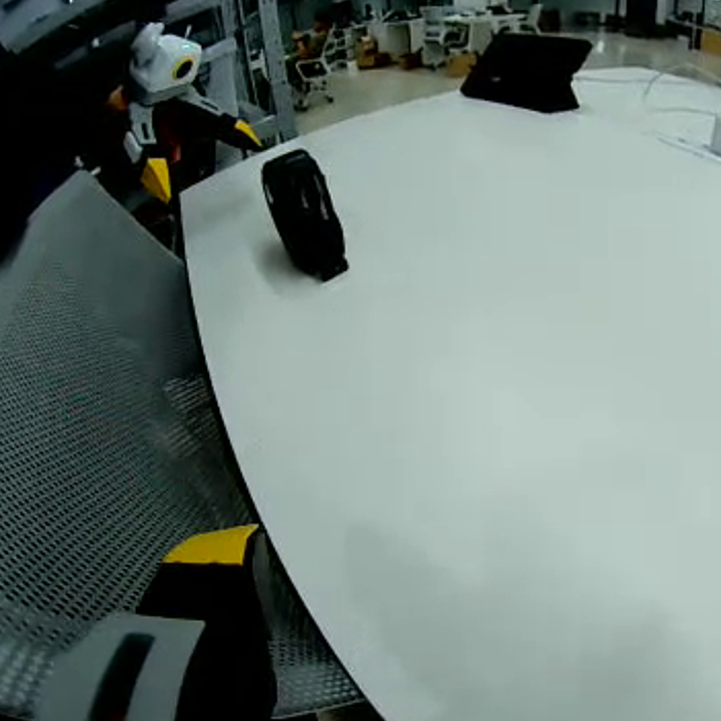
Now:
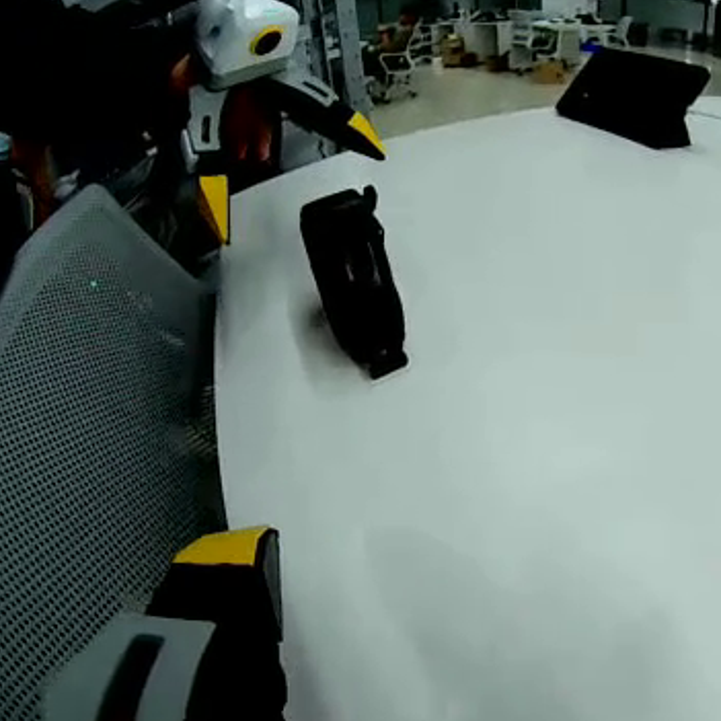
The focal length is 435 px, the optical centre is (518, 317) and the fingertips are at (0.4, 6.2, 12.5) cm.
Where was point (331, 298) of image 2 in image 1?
[286, 231]
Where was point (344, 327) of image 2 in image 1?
[299, 250]
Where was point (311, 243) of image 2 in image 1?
[272, 191]
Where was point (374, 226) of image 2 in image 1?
[319, 174]
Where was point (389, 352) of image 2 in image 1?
[335, 262]
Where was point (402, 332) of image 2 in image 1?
[342, 250]
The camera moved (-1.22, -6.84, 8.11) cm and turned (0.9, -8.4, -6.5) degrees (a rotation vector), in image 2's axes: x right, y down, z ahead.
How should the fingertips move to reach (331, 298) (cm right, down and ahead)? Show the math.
Match in image 1: (286, 231)
Lens distortion: too large to triangulate
Depth by eye ≈ 24.4 cm
Right of the camera ≈ -11.2 cm
Down from the camera ≈ -1.1 cm
Offset = (right, down, depth) - fingertips = (-11.2, -1.1, 24.4) - (0.4, 6.2, 12.5) = (-11.6, -7.3, 11.9) cm
Is that point where the fingertips would close? no
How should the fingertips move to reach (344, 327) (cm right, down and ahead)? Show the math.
Match in image 1: (299, 250)
Lens distortion: too large to triangulate
Depth by eye ≈ 24.7 cm
Right of the camera ≈ -10.5 cm
Down from the camera ≈ 0.6 cm
Offset = (right, down, depth) - fingertips = (-10.5, 0.6, 24.7) - (0.4, 6.2, 12.5) = (-10.9, -5.6, 12.2) cm
Is that point where the fingertips would close? no
